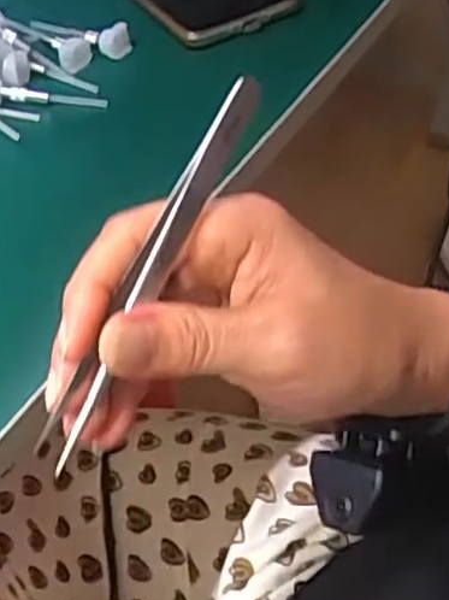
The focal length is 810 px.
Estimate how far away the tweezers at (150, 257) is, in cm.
25.1
